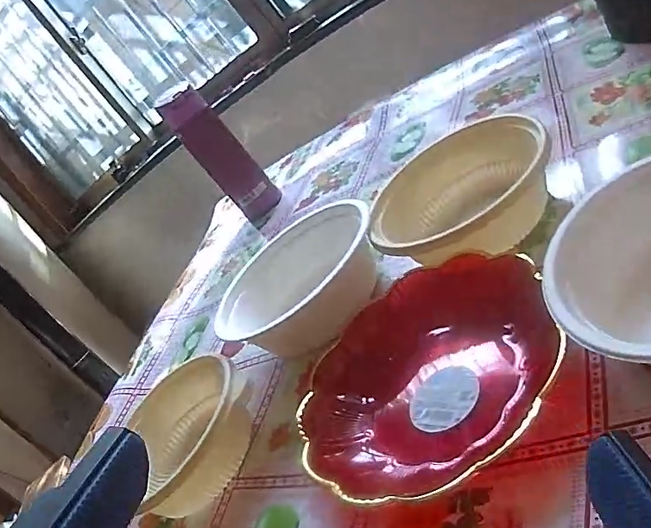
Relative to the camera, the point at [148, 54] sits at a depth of 1690 mm.
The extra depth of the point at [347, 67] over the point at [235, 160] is 670 mm.
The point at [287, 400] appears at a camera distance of 385 mm.
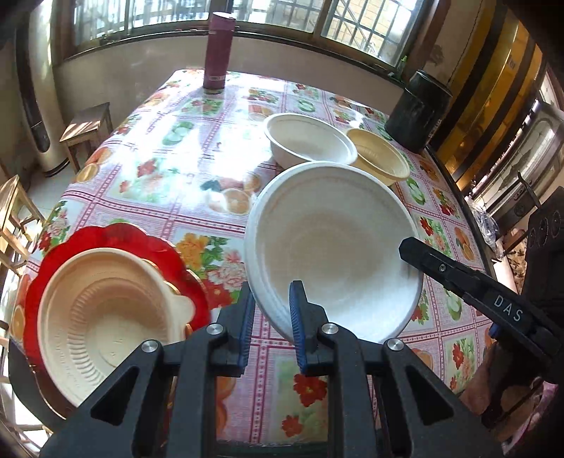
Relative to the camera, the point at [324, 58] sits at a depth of 962 mm.
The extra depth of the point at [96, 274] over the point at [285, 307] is 39 mm.
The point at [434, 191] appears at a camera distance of 430 mm.
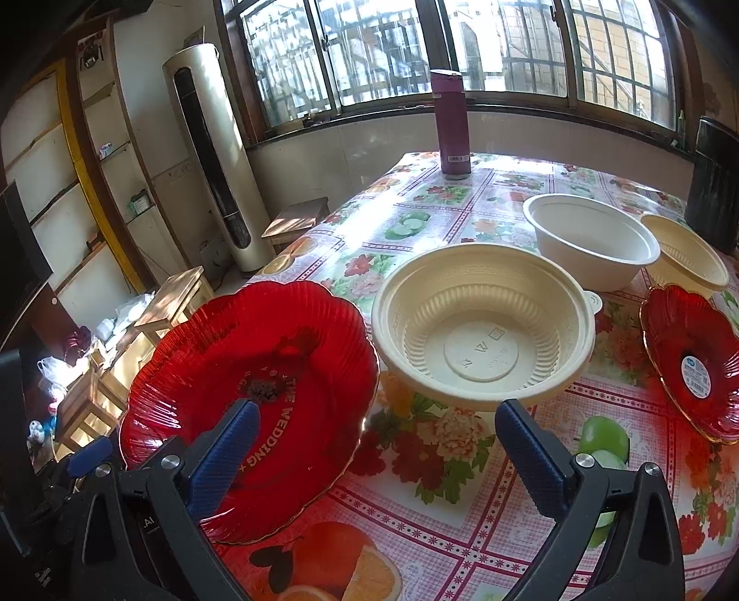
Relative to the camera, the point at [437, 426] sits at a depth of 165 mm.
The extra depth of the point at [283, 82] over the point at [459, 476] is 1175 mm.
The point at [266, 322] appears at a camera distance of 236 mm.
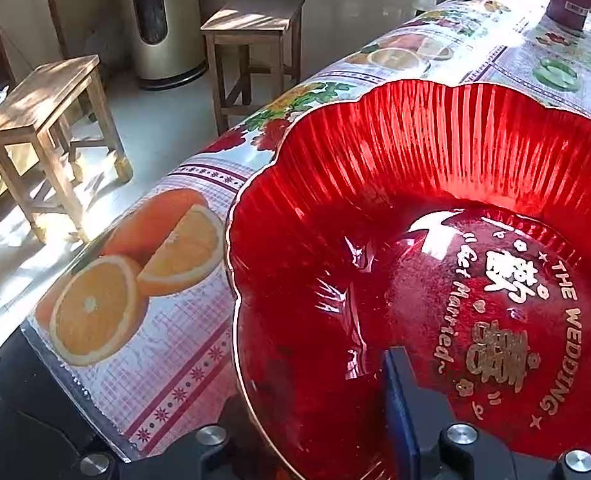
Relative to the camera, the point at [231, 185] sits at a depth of 175 mm.
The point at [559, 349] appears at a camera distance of 127 mm.
